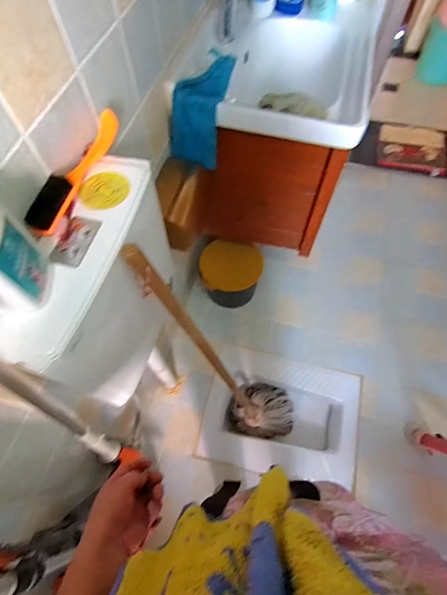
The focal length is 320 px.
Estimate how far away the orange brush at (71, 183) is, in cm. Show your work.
Edge pixels: (113, 111), (33, 233)
Physical size across the view: about 22.2 cm
Size in the image = sqrt((113 - 33)^2 + (233 - 111)^2) = 146 px
Distance = focal length * physical size / size in the image = 320 * 22.2 / 146 = 48.7 cm
